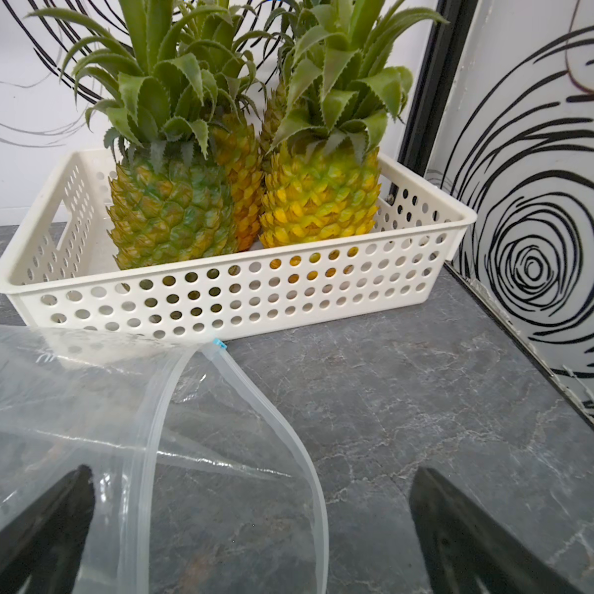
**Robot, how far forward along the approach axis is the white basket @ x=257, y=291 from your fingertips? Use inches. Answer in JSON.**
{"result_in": 6.3}

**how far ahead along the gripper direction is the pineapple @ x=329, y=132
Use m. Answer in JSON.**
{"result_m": 0.174}

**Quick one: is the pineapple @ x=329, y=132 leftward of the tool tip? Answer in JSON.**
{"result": false}

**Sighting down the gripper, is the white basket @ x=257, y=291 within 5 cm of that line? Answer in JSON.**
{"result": true}

